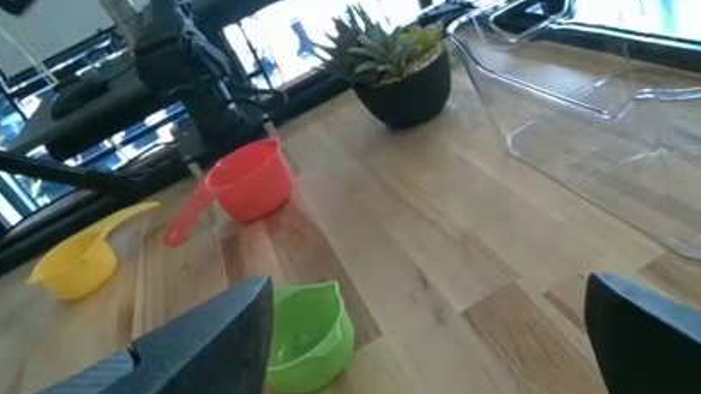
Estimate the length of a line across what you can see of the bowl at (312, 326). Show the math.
Actual size ≈ 6.5 cm
Edges: (306, 393), (317, 285)
Apparent size = √((317 − 306)² + (393 − 285)²) = 109 px
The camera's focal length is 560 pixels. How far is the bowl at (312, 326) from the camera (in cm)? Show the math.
Distance from the camera = focal length × actual size / apparent size = 560 × 6.5 / 109 = 33.4 cm
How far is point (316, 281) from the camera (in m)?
0.412
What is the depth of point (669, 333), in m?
0.080
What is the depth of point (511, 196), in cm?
40.5
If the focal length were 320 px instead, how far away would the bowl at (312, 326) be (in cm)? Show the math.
Distance from the camera = focal length × actual size / apparent size = 320 × 6.5 / 109 = 19.1 cm
